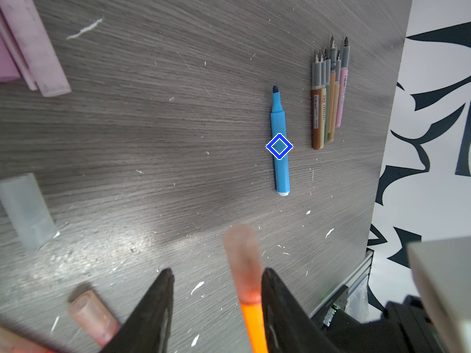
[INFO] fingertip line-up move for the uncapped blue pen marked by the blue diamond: 7.6 centimeters right, then 0.7 centimeters up
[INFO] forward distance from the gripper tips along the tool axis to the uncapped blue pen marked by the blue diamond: 15.1 centimeters
